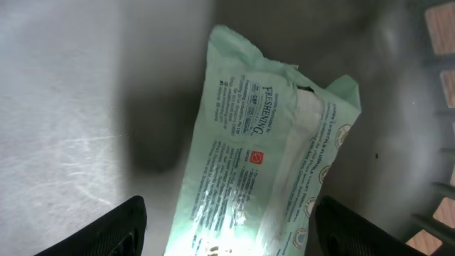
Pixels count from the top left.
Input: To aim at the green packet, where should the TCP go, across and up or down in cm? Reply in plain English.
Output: I'd say 1.9cm to the right and 3.4cm up.
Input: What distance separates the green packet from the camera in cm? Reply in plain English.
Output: Around 9.2cm.
